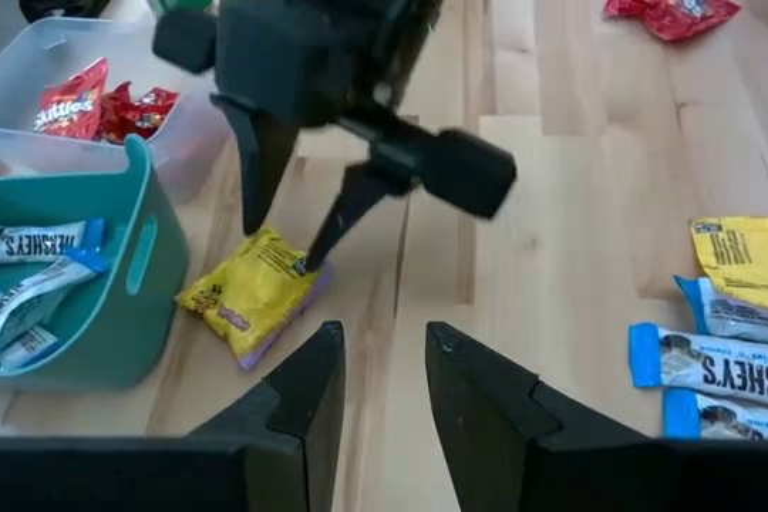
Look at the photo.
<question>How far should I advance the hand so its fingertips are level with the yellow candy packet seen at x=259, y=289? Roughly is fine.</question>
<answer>About 15 centimeters, forward only.</answer>
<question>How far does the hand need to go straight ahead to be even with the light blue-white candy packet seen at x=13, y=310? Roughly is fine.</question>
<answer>14 centimeters ahead.</answer>
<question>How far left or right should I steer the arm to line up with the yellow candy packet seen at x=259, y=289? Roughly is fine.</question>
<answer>It comes to 6 centimeters to the left.</answer>
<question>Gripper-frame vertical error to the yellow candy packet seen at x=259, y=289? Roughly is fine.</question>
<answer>For the arm to point straight at the yellow candy packet seen at x=259, y=289, its up/down shift in the gripper frame is 5 centimeters down.</answer>
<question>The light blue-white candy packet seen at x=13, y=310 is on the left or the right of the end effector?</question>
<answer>My answer: left.</answer>
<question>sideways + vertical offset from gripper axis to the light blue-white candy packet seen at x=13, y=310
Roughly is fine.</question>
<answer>The gripper should go 20 centimeters to the left and 6 centimeters down.</answer>
